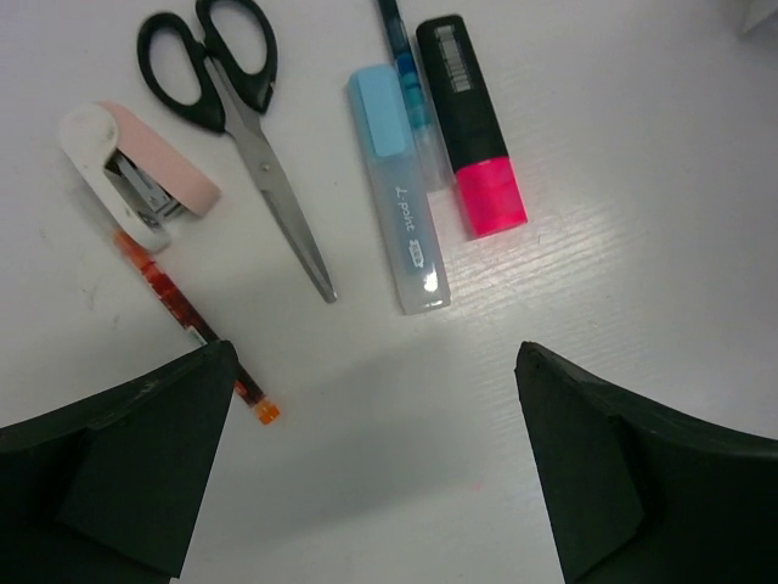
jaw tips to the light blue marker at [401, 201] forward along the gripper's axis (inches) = 4
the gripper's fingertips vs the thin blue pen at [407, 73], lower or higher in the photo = lower
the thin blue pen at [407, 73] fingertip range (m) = 0.14
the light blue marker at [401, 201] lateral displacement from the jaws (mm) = right: 10
